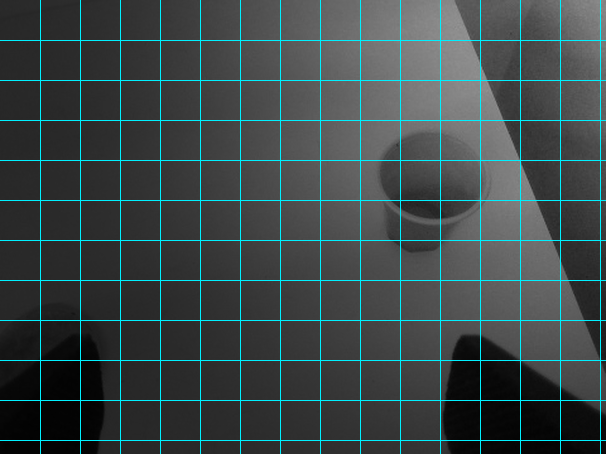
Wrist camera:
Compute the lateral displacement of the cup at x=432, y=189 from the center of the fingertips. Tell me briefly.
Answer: 13.5 cm to the right or so.
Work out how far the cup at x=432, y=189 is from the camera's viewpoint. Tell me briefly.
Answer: Roughly 42.6 cm.
